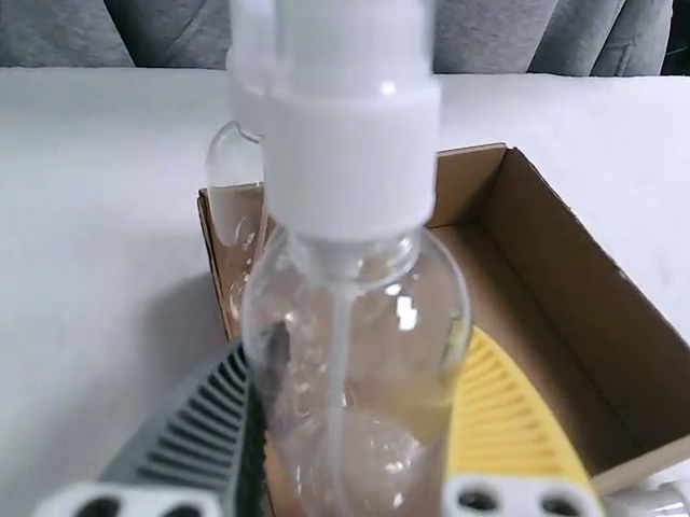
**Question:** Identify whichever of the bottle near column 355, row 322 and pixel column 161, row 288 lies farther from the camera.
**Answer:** Pixel column 161, row 288 is further away.

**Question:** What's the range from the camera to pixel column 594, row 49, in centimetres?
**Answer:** The camera is 40.4 cm from pixel column 594, row 49.

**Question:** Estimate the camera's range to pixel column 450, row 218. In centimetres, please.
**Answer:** 28.3 cm, roughly.

